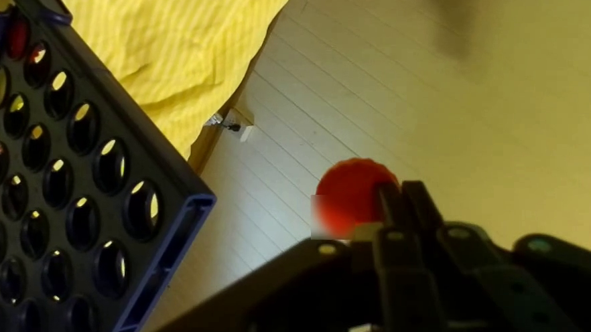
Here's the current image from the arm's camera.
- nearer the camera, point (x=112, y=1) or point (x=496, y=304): Point (x=496, y=304).
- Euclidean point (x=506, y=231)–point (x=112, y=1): 4.2 ft.
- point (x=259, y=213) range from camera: 6.2 ft.
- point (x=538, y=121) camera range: 4.3 ft.
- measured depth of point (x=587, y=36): 4.0 ft.
